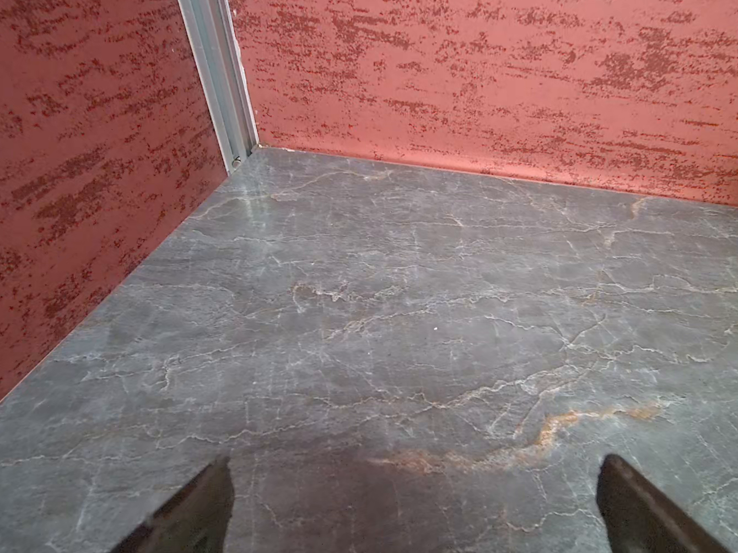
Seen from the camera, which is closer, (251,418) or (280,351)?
(251,418)

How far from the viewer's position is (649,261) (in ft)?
0.98

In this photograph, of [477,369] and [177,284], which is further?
[177,284]

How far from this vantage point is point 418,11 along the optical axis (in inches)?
14.35

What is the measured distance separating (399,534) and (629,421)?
146 mm

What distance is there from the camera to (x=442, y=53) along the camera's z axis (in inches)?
15.05

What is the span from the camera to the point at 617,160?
39.1cm

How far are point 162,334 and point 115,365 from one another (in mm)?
30

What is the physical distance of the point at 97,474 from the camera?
0.698 ft

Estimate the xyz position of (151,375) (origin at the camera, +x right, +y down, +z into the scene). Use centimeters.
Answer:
(-13.3, 5.8, 25.3)

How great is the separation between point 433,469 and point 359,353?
3.28 inches

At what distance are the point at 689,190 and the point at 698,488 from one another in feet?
1.14

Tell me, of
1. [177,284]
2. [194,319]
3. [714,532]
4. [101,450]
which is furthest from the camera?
[177,284]

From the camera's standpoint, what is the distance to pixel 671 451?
192 mm

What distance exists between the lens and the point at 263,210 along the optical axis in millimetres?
378

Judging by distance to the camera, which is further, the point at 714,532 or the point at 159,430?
the point at 159,430

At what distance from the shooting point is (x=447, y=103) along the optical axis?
0.41 metres

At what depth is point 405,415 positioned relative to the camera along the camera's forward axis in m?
0.22

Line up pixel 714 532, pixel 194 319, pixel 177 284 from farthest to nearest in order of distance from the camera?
pixel 177 284
pixel 194 319
pixel 714 532

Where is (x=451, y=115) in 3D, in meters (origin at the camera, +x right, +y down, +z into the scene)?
(0.098, -0.177, 0.421)

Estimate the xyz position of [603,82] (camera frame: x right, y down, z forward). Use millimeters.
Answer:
(243, -189, 351)

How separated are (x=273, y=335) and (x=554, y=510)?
0.20 metres

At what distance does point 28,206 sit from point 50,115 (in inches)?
2.45
